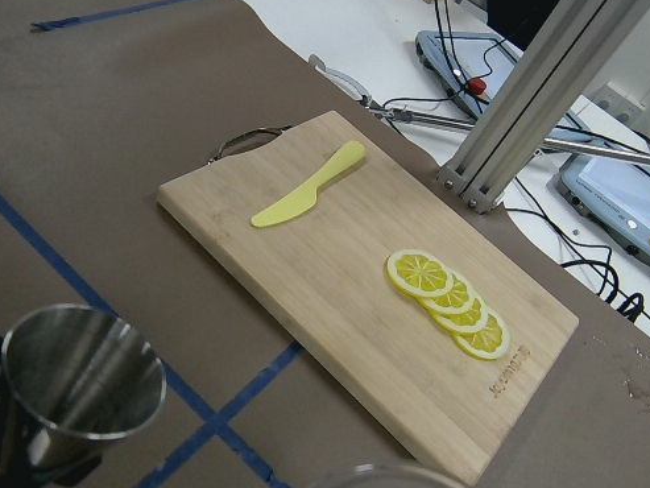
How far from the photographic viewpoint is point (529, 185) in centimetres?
92.9

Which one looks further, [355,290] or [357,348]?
[355,290]

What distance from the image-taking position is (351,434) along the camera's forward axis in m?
0.43

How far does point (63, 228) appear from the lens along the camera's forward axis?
45.7 centimetres

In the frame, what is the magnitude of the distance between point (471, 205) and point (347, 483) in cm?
45.1

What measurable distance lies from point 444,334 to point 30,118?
0.39 m

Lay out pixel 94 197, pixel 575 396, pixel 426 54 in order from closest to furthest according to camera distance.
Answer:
pixel 94 197, pixel 575 396, pixel 426 54

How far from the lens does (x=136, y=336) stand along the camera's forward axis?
0.20 m

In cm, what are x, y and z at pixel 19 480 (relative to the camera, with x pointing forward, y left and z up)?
(19.4, 9.7, -7.5)

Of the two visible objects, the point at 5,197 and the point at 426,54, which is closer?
the point at 5,197

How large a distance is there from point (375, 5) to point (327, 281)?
0.81 metres

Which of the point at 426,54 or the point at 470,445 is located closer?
the point at 470,445

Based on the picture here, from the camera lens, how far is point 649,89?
88.36 inches

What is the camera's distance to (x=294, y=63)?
71.6cm

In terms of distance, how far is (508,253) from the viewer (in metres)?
0.62

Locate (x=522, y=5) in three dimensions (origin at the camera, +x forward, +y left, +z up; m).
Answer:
(1.378, -0.446, 0.537)

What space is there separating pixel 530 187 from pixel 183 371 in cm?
67.5

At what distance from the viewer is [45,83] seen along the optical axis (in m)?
0.55

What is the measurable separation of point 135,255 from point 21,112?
0.17 metres

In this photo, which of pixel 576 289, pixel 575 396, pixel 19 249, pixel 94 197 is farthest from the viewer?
pixel 576 289

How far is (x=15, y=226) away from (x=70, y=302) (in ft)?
0.25

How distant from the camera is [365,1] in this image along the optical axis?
1137 mm

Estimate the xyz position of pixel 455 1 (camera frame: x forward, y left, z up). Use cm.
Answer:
(130.4, -27.8, 51.5)
